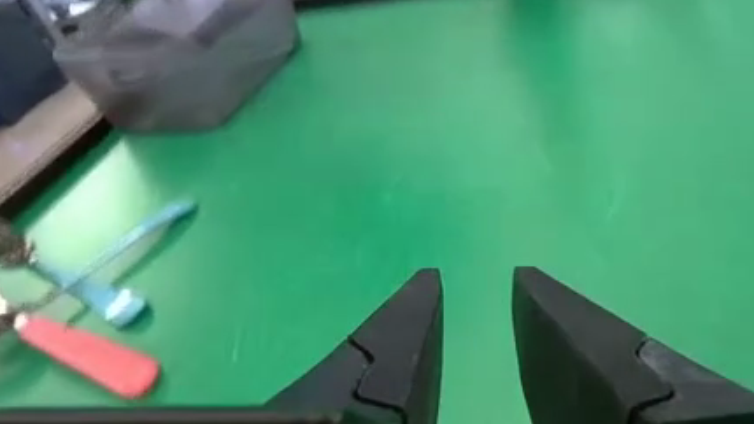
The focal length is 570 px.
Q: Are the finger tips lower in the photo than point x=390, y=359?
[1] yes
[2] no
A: [2] no
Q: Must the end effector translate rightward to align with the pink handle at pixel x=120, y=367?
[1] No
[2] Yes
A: [1] No
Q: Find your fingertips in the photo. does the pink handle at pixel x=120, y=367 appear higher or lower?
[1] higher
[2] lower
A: [2] lower
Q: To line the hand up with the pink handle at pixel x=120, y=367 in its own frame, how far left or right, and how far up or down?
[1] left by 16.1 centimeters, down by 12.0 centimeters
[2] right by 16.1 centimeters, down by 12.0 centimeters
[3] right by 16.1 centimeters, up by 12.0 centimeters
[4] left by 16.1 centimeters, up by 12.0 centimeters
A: [1] left by 16.1 centimeters, down by 12.0 centimeters
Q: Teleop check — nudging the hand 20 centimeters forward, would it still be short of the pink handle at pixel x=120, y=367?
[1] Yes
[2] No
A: [2] No
